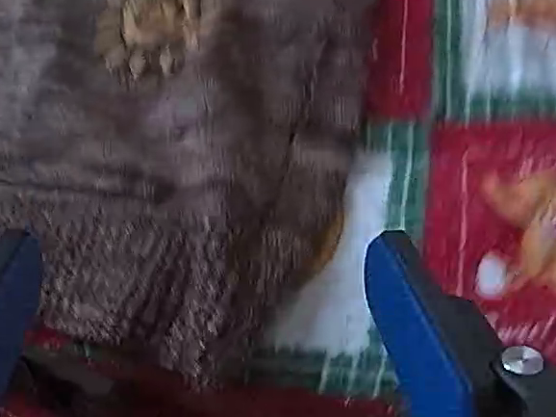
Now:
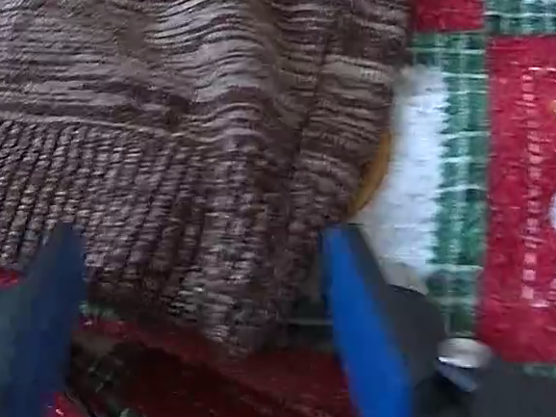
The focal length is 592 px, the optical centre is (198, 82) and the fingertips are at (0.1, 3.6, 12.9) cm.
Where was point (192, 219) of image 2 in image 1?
[176, 283]
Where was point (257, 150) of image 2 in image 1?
[228, 227]
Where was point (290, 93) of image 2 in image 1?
[259, 178]
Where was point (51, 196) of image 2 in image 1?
[59, 262]
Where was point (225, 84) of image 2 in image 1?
[204, 170]
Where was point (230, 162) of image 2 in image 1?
[206, 236]
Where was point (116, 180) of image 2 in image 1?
[114, 249]
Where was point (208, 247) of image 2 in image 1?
[188, 304]
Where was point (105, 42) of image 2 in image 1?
[104, 130]
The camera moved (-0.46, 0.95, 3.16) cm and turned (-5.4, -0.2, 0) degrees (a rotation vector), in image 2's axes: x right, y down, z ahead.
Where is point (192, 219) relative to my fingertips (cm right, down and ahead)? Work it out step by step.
In image 1: (176, 283)
Lens distortion: too large to triangulate
Depth by eye ≈ 13.0 cm
Right of the camera = (x − centre x) × depth / focal length = (192 − 198) × 13.0 / 592 = -0.1 cm
Down from the camera = (y − centre y) × depth / focal length = (219 − 82) × 13.0 / 592 = 3.0 cm
From the fingertips = (right, down, depth) − fingertips = (-0.1, 3.0, 13.0) − (0.1, 3.6, 12.9) = (-0.2, -0.6, 0.1) cm
Between the fingers? yes
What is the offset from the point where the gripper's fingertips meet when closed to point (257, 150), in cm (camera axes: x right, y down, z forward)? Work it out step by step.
In image 1: (228, 227)
Lens distortion: small
Corrected for the turn = (228, 227) rotated by (5.4, 0.2, 0) degrees = (230, 169)
Parallax in x = 230 − 257 = -27 px
Pixels from centre = 230 − 198 = 32 px
Depth = (focal length × move right − pixels from centre × move ahead) / parallax = (592 × (-0.46) − 32 × 3.16) / (-27) = (-272.32 − 101.12) / (-27) = -373.44 / (-27) = 13.8 cm
Right of the camera = (x − centre x) × depth / focal length = (257 − 198) × 13.8 / 592 = 1.4 cm
Down from the camera = (y − centre y) × depth / focal length = (150 − 82) × 13.8 / 592 = 1.6 cm
From the fingertips = (right, down, depth) − fingertips = (1.4, 1.6, 13.8) − (0.1, 3.6, 12.9) = (1.3, -2.0, 0.9) cm
Between the fingers? maybe
